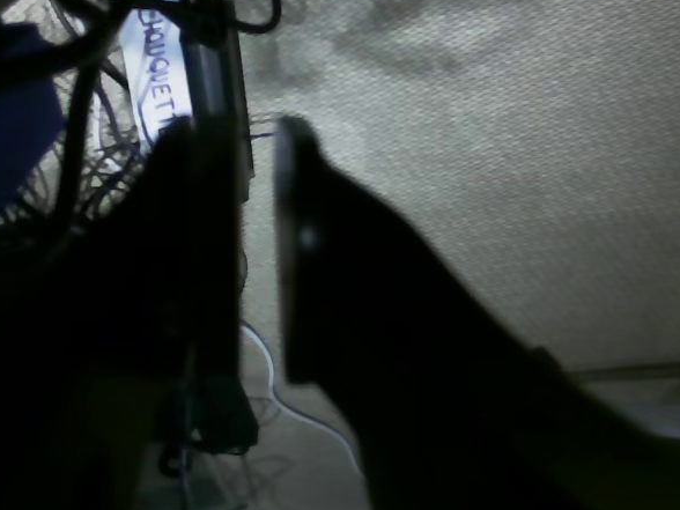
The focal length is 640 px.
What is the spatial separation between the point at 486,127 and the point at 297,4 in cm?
22.2

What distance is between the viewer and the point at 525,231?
714 millimetres

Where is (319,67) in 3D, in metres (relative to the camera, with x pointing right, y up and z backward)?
(-0.020, 0.177, -0.588)

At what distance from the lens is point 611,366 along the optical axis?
0.842m

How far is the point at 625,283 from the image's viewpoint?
767 millimetres

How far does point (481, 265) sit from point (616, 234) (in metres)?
0.141

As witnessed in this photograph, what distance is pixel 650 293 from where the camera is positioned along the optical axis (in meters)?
0.778

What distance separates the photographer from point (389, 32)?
1.893 ft

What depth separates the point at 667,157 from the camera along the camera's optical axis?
0.676 metres

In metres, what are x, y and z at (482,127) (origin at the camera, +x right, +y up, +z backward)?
(0.136, 0.126, -0.639)

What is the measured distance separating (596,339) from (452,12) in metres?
0.445

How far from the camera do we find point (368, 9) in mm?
563

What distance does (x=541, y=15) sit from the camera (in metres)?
0.580

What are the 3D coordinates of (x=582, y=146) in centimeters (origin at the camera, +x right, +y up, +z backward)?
(23.4, 10.9, -66.0)

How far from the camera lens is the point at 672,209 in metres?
0.713
